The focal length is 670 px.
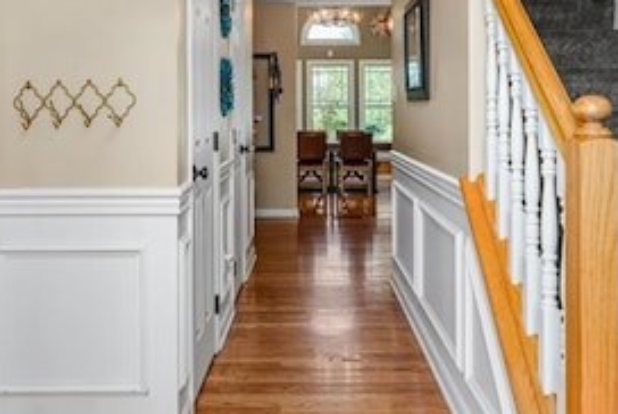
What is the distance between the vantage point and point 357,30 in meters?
11.2

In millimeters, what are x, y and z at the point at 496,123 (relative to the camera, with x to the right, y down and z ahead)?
(604, -274, 2136)

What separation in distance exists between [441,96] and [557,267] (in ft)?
3.94

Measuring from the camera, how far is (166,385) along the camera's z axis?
2505mm

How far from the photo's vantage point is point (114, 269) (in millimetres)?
2455

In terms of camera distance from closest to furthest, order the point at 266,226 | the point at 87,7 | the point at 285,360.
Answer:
1. the point at 87,7
2. the point at 285,360
3. the point at 266,226

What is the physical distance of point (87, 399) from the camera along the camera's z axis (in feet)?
8.25

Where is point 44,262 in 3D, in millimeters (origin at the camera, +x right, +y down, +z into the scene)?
(-949, 187, 2433)

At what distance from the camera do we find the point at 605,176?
4.81 feet

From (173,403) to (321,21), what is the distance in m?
8.72

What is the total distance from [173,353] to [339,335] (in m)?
1.38

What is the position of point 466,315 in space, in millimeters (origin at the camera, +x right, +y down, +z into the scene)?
(580, 381, 2550)

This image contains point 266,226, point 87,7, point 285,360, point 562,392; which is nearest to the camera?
point 562,392

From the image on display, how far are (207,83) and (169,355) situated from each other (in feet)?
4.22

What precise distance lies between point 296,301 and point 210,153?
4.61ft

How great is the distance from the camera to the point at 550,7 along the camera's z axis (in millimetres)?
3284

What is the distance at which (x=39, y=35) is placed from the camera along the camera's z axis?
2.30 metres

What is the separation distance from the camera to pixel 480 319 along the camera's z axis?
2.37 metres

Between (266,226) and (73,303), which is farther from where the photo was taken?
(266,226)

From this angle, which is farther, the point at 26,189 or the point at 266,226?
the point at 266,226

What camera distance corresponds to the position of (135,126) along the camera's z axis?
236 cm

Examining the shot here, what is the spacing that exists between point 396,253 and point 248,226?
133cm

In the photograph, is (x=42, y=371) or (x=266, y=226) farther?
(x=266, y=226)
